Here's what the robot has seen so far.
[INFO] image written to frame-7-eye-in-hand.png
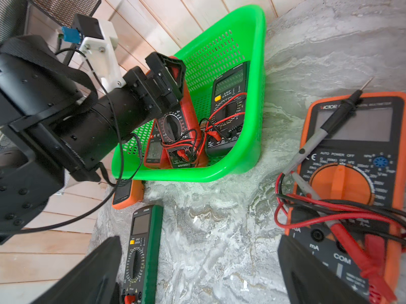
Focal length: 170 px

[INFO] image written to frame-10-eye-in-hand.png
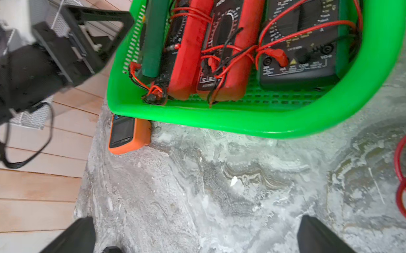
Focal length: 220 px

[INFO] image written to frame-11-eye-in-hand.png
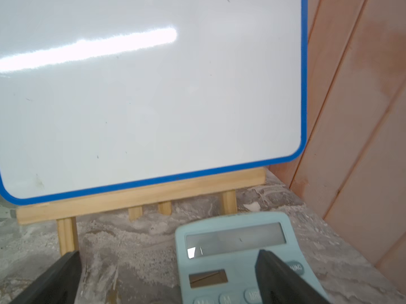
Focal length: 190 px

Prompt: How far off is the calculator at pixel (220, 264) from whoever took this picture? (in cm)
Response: 18.3 centimeters

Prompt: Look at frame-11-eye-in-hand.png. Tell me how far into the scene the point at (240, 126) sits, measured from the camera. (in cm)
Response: 19.3 centimeters

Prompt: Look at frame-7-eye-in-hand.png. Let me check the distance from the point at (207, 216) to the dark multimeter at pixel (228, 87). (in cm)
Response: 22.0 centimeters

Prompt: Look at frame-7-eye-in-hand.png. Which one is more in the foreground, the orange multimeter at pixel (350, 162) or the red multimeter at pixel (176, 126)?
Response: the orange multimeter

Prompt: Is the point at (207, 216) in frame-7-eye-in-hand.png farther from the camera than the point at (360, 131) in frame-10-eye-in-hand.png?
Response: yep

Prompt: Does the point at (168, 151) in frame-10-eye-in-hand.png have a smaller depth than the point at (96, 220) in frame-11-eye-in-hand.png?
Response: nope

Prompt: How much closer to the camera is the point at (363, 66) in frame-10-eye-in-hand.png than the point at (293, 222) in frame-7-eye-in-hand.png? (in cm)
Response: 5.0 centimeters

